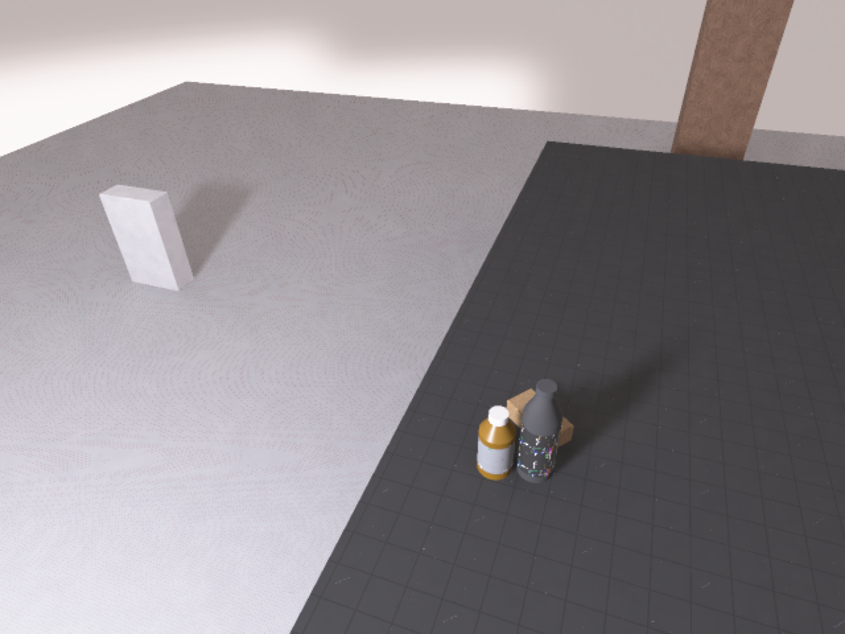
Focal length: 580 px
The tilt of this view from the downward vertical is 53 degrees.
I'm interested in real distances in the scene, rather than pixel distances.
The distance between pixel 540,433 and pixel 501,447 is 2.6in.
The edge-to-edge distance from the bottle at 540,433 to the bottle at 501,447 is 0.3in.
